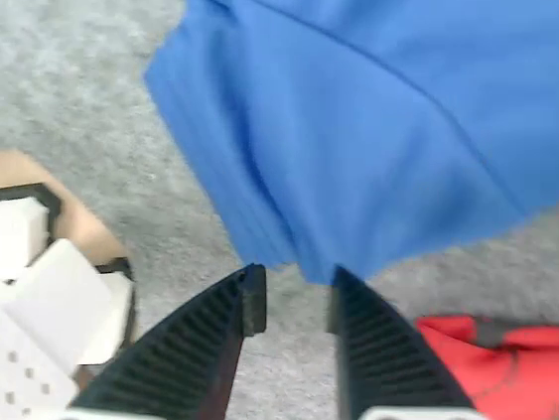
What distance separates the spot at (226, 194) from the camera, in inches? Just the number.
8.0
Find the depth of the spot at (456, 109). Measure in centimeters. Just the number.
17.1
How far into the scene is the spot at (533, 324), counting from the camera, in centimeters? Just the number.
21.2
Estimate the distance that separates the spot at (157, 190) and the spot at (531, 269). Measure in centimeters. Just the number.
17.4
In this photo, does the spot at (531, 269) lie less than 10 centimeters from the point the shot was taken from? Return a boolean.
false
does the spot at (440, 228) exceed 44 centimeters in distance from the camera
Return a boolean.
false
